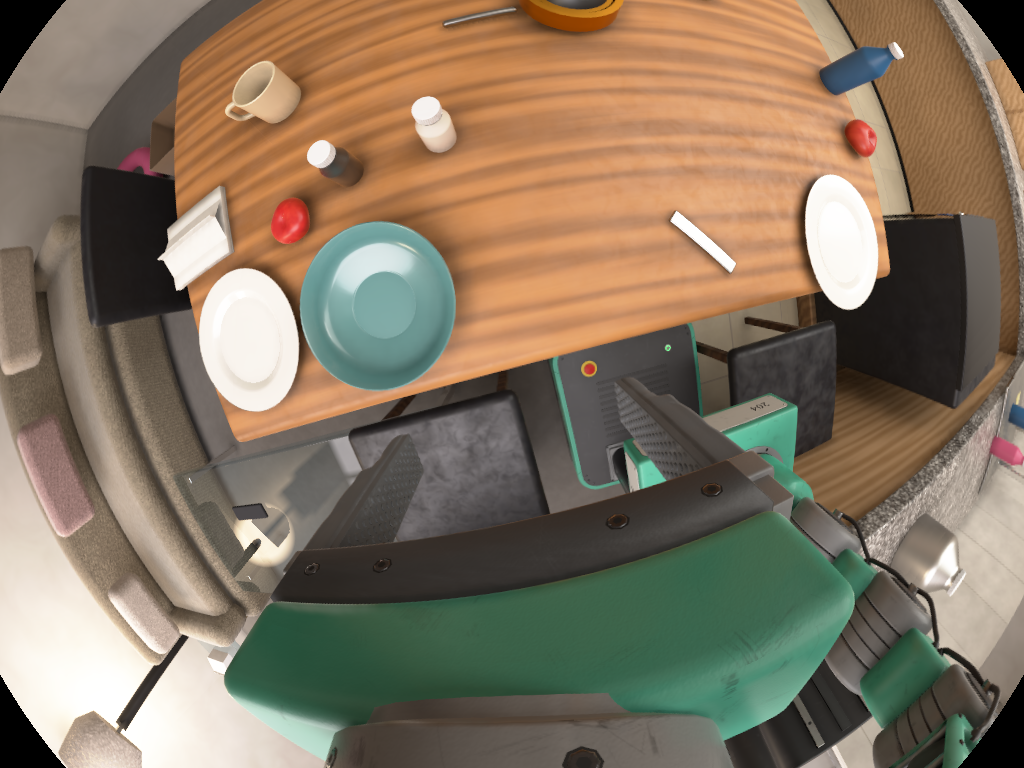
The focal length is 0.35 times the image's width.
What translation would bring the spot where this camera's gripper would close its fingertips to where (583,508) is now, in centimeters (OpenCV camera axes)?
(1.3, 0.3, -11.4)

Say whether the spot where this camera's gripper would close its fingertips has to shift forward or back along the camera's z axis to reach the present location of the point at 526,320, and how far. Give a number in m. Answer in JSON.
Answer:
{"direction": "forward", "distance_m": 0.293}

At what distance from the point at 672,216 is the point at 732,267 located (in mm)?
124

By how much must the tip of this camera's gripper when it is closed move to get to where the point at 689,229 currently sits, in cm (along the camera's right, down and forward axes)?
(25.4, -24.6, 24.9)

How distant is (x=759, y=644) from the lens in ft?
0.093

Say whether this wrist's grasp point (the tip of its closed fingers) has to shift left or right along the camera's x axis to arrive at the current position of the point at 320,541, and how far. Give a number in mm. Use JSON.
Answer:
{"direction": "left", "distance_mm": 65}

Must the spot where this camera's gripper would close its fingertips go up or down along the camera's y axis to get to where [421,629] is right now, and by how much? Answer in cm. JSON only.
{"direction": "down", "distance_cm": 1.7}

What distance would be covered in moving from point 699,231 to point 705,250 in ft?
0.097

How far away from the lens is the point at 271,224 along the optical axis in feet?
1.327

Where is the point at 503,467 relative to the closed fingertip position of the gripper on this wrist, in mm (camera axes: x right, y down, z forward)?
(-23, 182, 674)

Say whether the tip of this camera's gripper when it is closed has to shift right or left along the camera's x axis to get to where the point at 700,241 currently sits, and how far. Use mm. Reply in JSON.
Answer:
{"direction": "right", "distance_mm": 273}

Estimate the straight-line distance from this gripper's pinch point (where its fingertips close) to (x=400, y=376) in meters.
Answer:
0.313

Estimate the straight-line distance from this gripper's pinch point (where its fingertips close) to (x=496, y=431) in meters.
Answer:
0.655

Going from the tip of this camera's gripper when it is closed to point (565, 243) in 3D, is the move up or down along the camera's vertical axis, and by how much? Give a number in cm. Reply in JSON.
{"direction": "up", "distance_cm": 21.3}

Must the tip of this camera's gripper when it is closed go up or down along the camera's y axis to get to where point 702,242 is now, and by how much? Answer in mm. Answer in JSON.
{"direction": "up", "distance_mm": 230}

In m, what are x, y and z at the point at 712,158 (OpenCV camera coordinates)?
(0.309, -0.347, 0.408)

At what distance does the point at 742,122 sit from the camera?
1.263 feet

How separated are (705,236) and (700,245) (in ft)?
0.056

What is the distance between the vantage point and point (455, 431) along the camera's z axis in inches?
32.75

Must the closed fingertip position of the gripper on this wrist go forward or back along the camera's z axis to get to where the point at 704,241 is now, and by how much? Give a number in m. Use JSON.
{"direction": "forward", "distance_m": 0.253}
